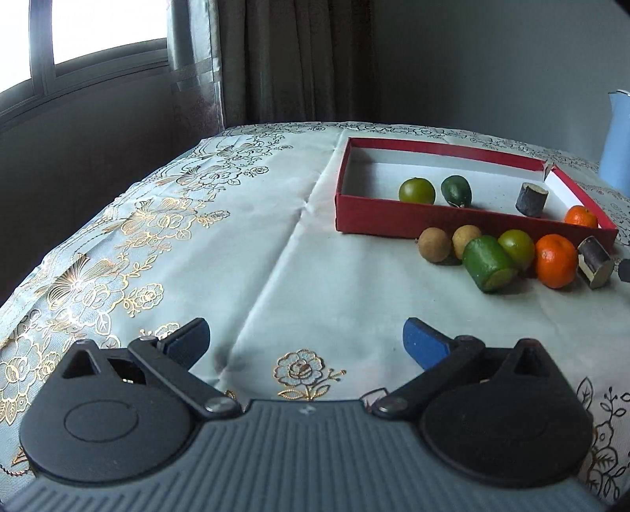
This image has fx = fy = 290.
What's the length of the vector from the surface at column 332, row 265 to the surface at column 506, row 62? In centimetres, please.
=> Straight line: 120.3 cm.
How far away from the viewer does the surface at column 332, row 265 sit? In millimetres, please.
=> Around 210 mm.
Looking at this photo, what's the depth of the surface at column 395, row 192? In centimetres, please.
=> 29.8 cm from the camera.
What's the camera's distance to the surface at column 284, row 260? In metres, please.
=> The depth is 0.218 m.
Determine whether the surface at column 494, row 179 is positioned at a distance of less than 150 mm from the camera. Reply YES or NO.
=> NO
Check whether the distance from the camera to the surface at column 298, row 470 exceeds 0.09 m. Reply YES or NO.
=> NO
